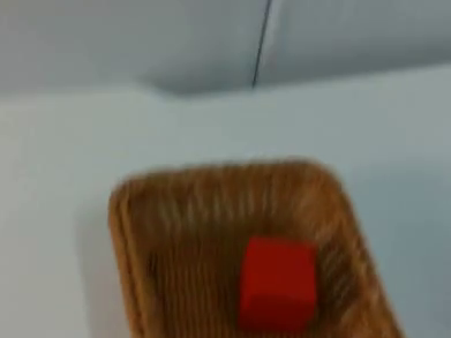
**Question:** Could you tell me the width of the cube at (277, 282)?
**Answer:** Roughly 5.2 centimeters

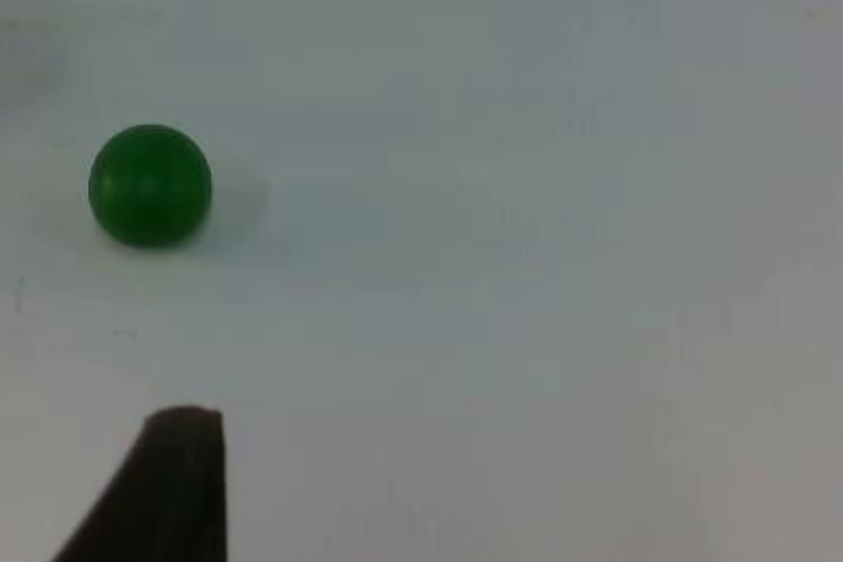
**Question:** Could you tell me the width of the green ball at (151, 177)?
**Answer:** Roughly 4.2 centimeters

